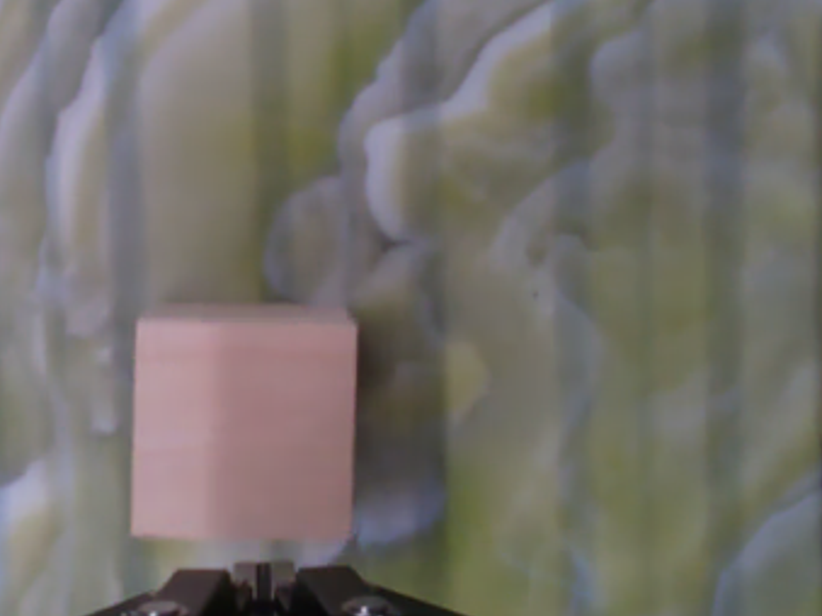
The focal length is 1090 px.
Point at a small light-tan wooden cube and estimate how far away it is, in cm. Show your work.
Pixel: (243, 367)
Edge pixels: (134, 423), (352, 423)
Apparent span = 352 - 134 = 218 px
Real span: about 4.9 cm
Distance from the camera = focal length * real span / apparent span = 1090 * 4.9 / 218 = 24.5 cm
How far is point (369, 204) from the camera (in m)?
0.293
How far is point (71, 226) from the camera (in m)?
0.292
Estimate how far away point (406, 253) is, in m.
0.294
